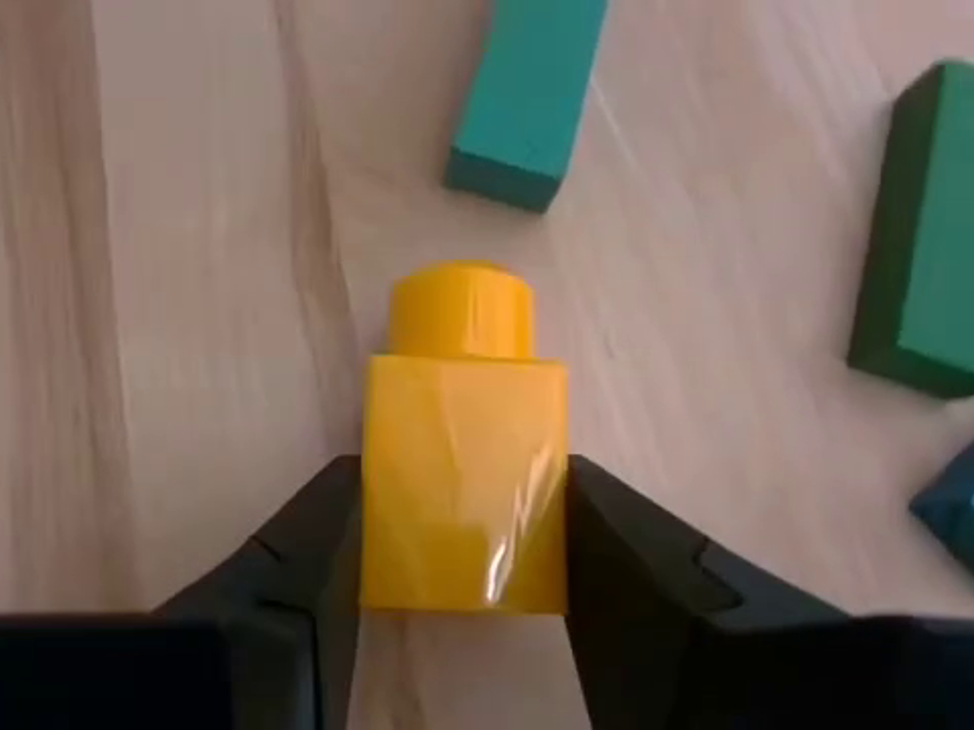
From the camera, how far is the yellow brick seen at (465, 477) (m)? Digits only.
0.095
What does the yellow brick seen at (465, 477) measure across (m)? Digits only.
0.030
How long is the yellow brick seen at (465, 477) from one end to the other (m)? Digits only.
0.054
